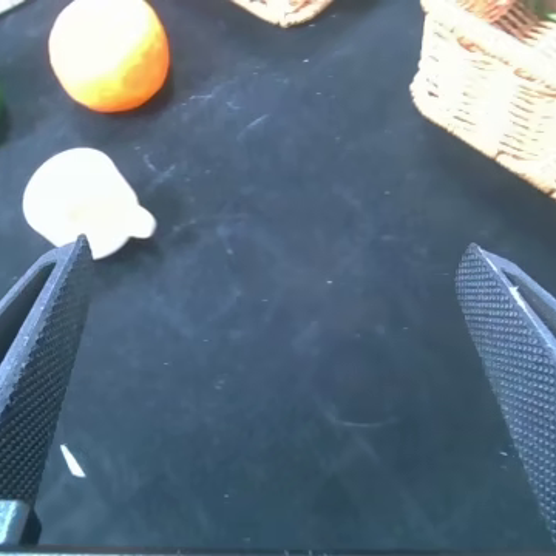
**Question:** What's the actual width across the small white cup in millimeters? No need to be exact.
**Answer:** 54

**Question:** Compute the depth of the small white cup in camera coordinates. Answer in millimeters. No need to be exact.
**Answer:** 269

